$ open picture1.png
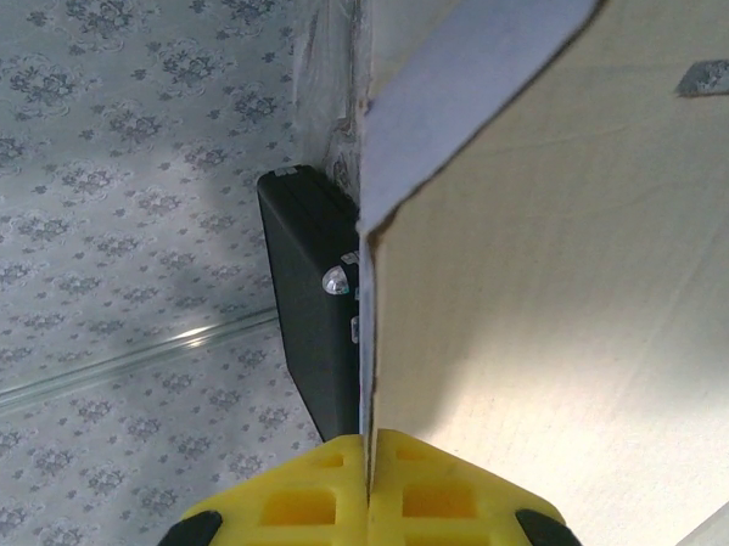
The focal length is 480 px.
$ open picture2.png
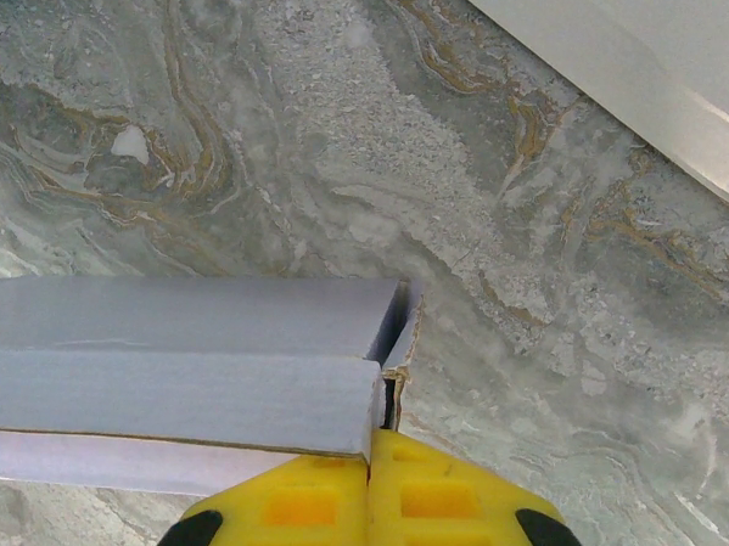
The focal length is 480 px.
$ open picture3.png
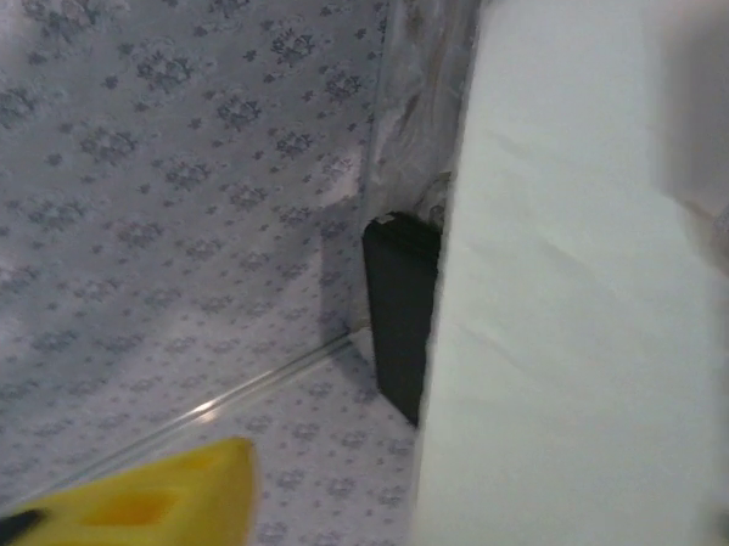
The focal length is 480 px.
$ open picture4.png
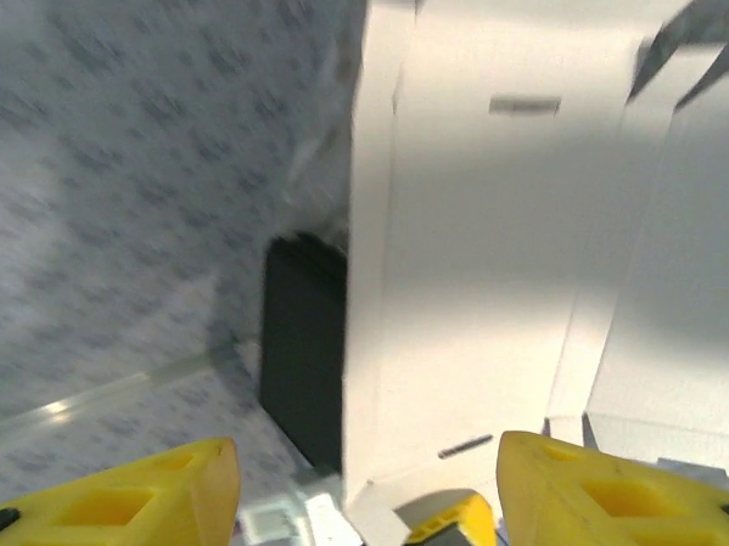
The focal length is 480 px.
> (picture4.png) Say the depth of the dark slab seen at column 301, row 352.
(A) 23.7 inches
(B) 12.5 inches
A
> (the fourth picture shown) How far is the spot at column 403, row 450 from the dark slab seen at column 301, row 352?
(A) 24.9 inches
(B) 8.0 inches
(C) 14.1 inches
C
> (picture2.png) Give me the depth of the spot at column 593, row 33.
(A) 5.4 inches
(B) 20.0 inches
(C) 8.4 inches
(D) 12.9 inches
C
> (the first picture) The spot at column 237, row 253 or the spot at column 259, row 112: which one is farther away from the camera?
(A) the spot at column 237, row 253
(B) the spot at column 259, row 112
A
